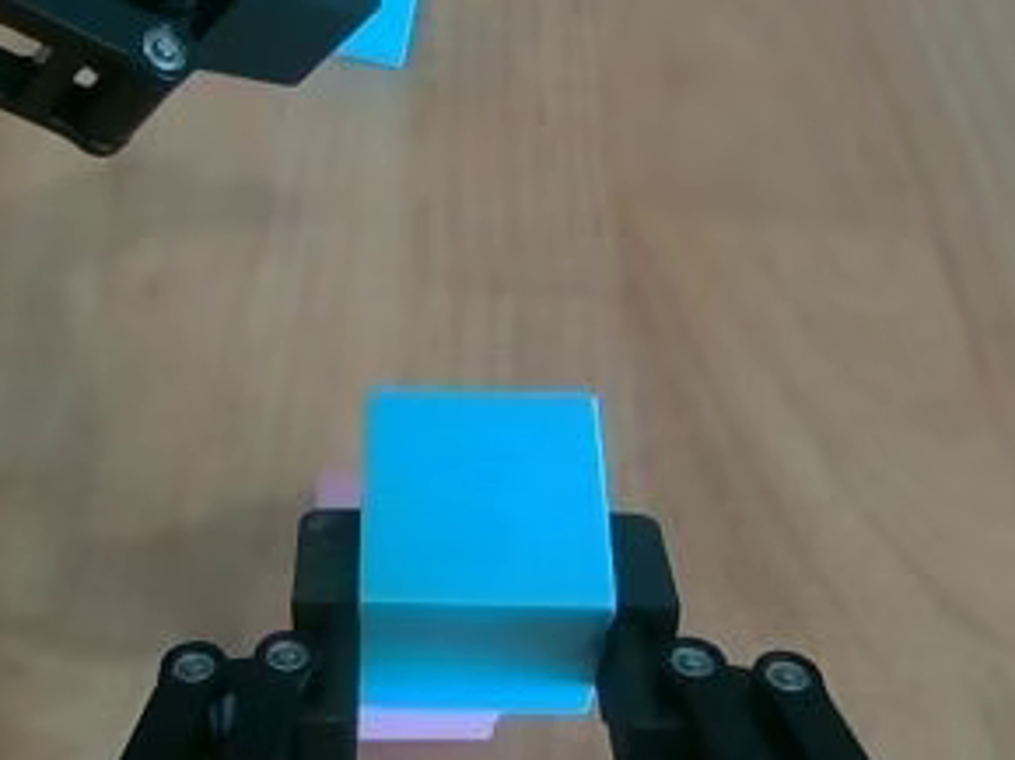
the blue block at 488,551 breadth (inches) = 1.1
